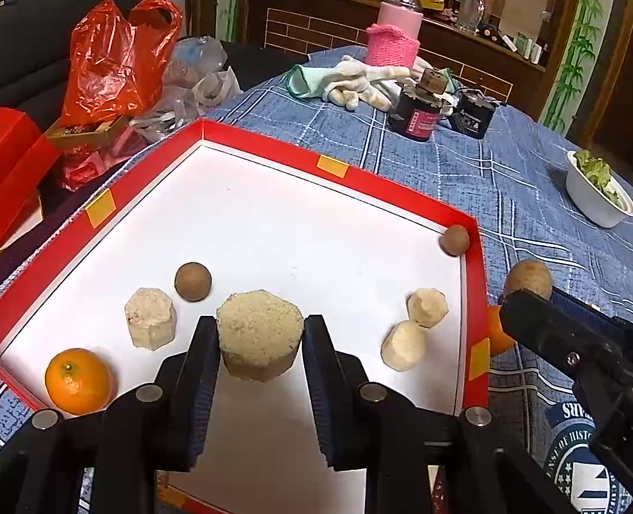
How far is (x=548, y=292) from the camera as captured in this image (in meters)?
0.123

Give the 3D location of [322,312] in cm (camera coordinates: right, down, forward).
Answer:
(0.4, 3.4, 21.6)

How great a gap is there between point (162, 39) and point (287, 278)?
2.252 ft

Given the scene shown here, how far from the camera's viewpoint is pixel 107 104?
640 millimetres

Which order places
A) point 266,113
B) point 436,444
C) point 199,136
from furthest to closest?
point 266,113
point 199,136
point 436,444

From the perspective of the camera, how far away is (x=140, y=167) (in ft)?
0.754

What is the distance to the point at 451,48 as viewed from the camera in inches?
39.99

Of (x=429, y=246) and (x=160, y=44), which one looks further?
(x=160, y=44)

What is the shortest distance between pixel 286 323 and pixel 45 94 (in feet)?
3.574

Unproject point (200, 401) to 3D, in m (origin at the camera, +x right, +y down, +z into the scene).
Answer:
(-0.028, 0.037, 0.081)

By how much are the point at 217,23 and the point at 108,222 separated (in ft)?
5.366

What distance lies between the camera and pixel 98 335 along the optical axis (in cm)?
16.6

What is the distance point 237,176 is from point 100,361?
19.0 centimetres

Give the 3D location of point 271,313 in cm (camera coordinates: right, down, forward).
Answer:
(-1.5, 1.9, 11.7)

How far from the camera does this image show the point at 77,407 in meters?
0.122

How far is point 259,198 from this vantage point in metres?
0.272

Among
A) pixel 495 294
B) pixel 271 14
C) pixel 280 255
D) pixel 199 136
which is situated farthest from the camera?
pixel 271 14

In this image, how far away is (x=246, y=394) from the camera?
17.0 centimetres

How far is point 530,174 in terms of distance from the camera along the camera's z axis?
17.38 inches

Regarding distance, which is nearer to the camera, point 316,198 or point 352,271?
point 352,271

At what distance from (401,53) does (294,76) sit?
179 millimetres

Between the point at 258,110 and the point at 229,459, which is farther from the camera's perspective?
the point at 258,110

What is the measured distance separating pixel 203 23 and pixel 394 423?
5.833 ft
